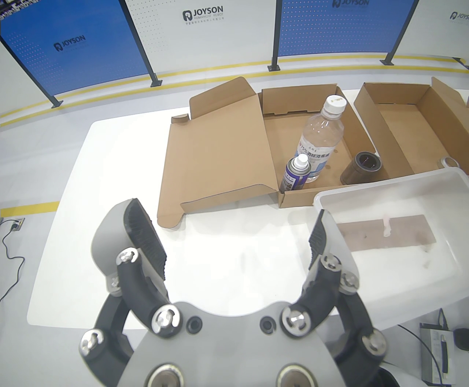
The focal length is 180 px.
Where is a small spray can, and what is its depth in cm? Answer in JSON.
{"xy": [298, 167], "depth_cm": 30.3}
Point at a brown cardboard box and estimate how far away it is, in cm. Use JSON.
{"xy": [416, 125], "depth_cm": 45.5}
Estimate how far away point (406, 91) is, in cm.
46.0
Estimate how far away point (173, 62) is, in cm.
204.7
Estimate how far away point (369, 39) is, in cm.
184.7
